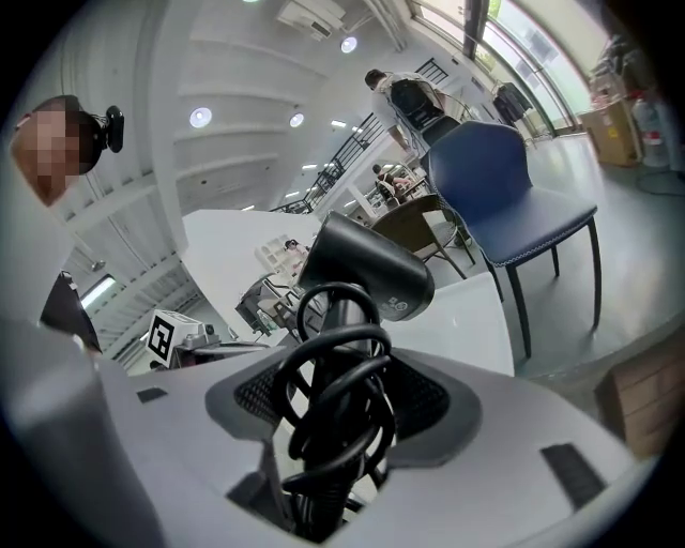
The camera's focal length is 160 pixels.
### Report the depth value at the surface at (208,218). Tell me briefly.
Depth: 2.86 m.

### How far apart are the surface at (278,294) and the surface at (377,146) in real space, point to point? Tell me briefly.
They're about 5.33 m apart.

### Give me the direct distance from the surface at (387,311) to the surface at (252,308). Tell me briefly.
About 2.68 m.

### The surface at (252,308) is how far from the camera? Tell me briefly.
2.31 m from the camera.

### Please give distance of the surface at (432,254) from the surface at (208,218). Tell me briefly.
About 4.16 m apart.

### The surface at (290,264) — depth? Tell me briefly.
Roughly 3.85 m.

